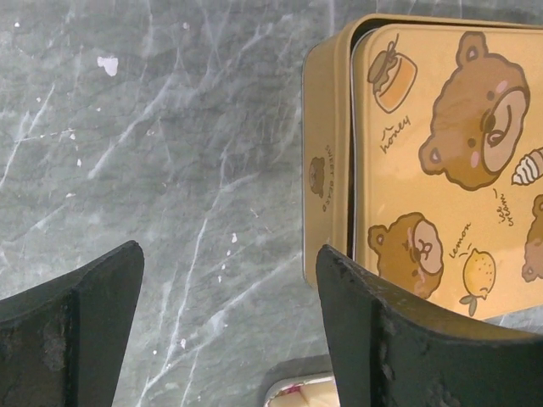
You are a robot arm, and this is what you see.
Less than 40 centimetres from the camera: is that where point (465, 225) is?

yes

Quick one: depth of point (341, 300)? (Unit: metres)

I'd estimate 0.112 metres.

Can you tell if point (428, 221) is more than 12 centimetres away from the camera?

yes

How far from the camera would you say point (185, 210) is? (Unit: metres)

Roughly 0.240 metres.

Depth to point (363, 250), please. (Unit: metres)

Point (363, 250) sits about 0.208 metres away.

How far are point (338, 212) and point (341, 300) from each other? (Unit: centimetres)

The distance is about 10.9 centimetres.

